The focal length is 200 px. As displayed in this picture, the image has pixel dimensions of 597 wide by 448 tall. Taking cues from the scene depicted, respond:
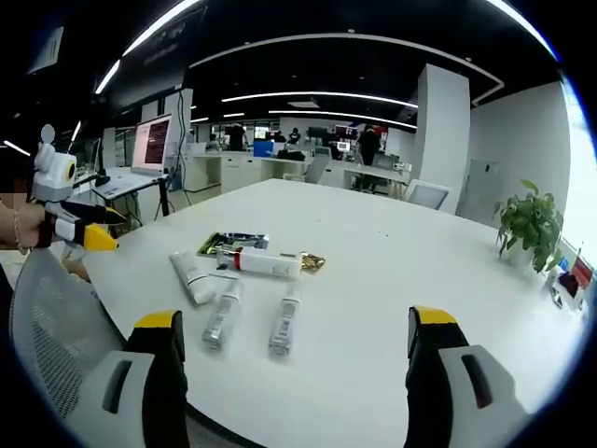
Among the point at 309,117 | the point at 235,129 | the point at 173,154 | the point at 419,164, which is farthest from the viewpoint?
the point at 309,117

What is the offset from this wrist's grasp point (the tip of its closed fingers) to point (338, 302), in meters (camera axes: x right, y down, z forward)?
(0.062, 0.079, 0.189)

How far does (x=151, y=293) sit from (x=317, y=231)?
0.462m

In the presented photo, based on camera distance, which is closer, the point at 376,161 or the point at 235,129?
the point at 376,161

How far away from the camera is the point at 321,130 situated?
5.327m

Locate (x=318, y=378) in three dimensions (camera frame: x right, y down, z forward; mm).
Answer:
(28, 187, 186)

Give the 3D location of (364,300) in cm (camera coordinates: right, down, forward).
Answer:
(12.4, 13.6, 32.3)

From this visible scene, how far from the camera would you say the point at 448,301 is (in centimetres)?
29.7

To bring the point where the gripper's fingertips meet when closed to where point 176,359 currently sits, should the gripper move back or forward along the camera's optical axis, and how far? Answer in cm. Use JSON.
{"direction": "back", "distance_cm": 6.7}

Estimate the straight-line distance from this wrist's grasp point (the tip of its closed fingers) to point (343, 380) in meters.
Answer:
0.154

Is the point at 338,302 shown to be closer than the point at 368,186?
Yes

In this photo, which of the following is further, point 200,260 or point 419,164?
point 419,164

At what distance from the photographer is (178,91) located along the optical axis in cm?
42.7

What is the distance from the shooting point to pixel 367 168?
2861 millimetres

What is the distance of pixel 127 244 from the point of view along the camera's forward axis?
0.407 metres

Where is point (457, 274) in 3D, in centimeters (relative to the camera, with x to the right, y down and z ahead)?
(43.1, 13.3, 38.1)

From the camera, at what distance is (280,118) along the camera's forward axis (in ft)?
18.261

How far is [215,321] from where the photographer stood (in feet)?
0.734

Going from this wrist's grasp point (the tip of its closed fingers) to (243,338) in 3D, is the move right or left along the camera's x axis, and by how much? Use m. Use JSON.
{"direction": "left", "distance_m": 0.083}

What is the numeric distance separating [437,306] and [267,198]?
0.751 m

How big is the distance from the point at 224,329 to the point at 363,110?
6.462 m

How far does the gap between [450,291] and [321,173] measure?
1.919 m

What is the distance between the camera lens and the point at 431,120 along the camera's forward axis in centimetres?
193.3

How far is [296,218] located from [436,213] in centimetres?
82.0

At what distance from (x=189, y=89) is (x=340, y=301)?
17.805ft

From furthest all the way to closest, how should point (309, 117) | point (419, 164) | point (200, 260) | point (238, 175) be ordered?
point (309, 117) → point (238, 175) → point (419, 164) → point (200, 260)

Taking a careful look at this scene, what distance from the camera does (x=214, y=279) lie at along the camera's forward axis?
1.129 feet
